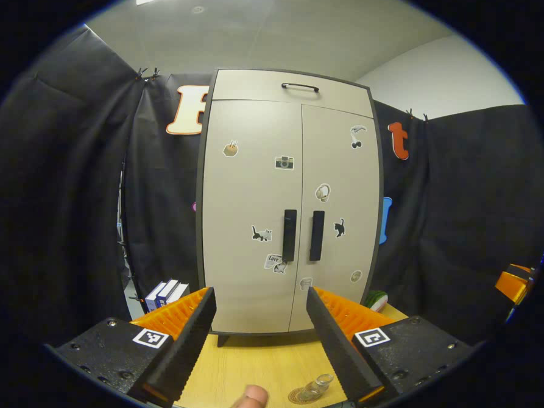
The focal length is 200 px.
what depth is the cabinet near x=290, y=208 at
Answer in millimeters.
Roughly 476 mm from the viewpoint.
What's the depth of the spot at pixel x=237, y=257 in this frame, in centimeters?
Its depth is about 46.6 cm.
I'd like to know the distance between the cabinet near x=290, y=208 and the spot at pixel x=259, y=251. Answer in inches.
Around 5.6 in.
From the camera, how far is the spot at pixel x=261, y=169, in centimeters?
I'd say 46.8 cm.
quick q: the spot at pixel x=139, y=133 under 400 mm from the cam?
no
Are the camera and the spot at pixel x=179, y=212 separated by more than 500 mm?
yes
